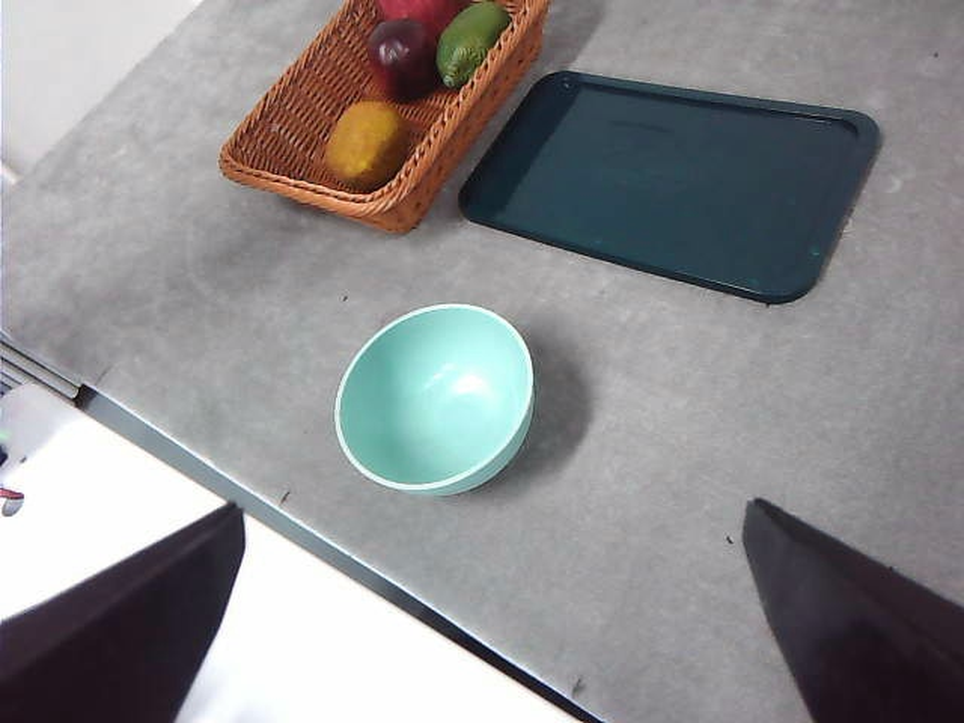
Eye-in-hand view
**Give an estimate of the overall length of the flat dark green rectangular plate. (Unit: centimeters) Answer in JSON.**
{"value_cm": 27.1}

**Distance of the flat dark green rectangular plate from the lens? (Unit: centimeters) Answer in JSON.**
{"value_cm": 48.3}

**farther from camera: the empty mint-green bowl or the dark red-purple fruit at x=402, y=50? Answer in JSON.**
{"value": "dark red-purple fruit"}

